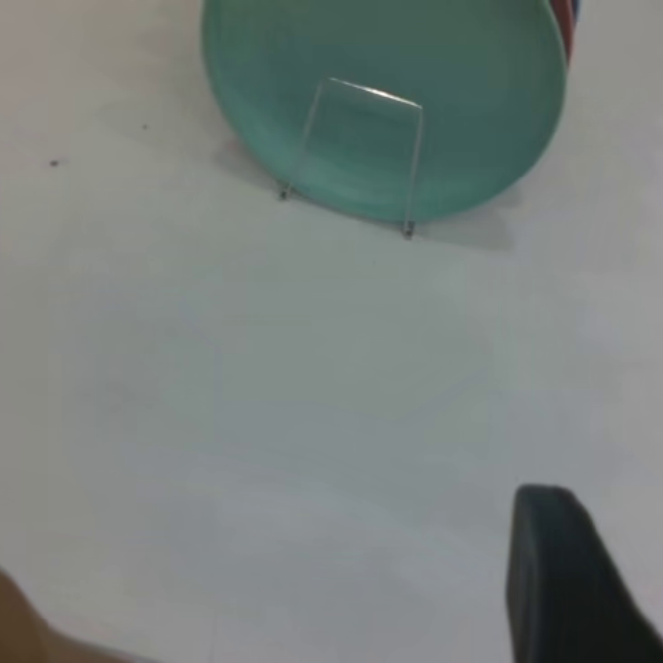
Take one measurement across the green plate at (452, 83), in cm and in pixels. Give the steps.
Physical size ≈ 20.4 cm
Edge pixels: (227, 118), (558, 118)
Size in the image = 558 − 227 = 331 px
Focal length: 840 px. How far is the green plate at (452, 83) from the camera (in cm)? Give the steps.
Depth = focal length × physical size / size in the image = 840 × 20.4 / 331 = 51.8 cm
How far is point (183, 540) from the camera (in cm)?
42.8
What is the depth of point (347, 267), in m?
0.523
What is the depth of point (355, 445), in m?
0.463
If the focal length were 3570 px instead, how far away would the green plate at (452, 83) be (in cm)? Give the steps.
Depth = focal length × physical size / size in the image = 3570 × 20.4 / 331 = 220.0 cm
